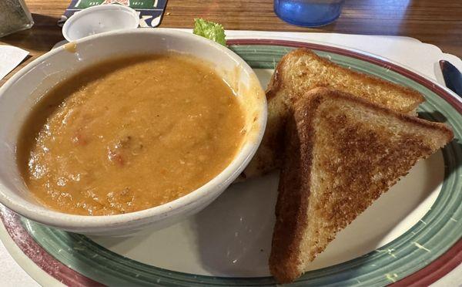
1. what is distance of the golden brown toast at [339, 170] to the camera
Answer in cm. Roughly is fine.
33 centimeters
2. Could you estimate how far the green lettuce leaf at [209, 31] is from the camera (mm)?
427 millimeters
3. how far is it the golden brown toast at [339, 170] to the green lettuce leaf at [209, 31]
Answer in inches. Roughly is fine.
6 inches
